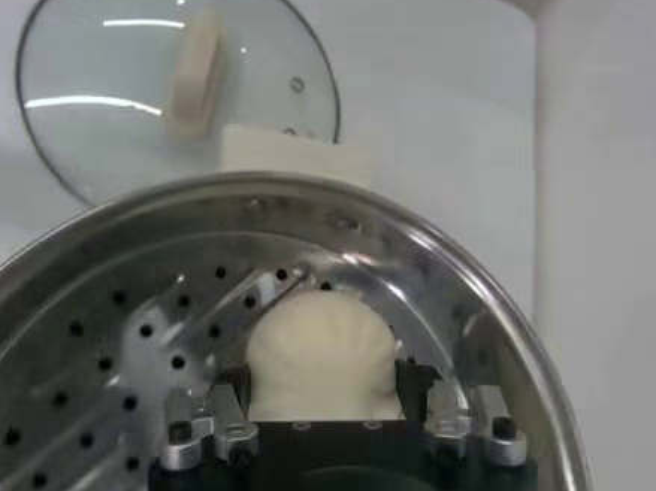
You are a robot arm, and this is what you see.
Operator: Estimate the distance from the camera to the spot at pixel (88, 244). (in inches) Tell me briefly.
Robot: Approximately 8.2 in.
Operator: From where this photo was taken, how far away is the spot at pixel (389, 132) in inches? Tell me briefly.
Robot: That's 20.4 in.
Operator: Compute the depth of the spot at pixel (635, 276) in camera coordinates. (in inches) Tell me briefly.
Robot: Looks like 17.7 in.
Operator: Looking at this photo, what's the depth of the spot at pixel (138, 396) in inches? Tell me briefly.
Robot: Approximately 9.3 in.
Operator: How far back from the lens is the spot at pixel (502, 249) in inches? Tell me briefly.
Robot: Estimated at 20.9 in.
